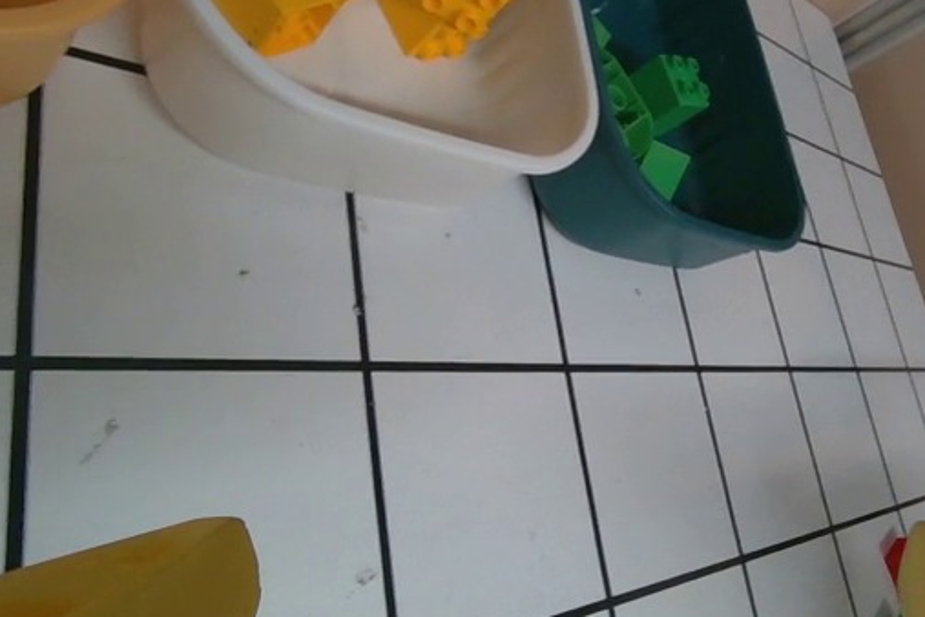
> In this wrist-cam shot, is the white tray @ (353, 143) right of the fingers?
no
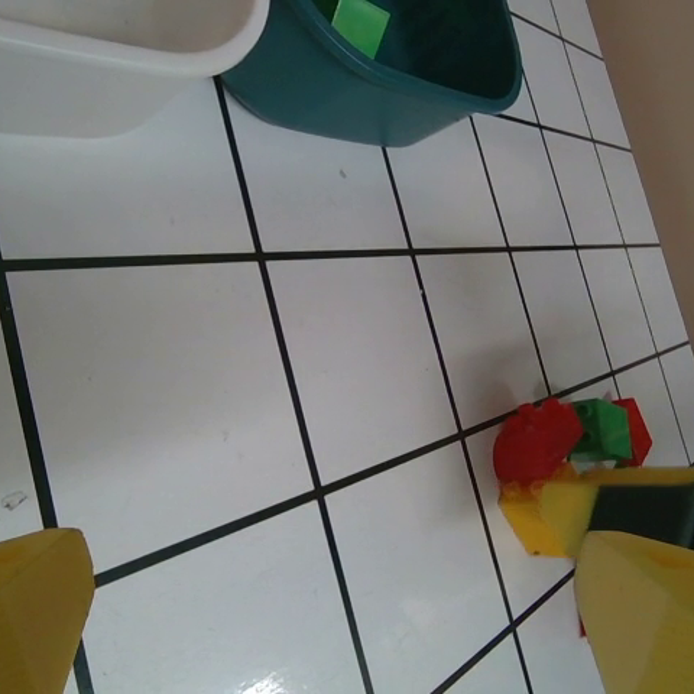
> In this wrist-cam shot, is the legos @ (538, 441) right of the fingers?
yes
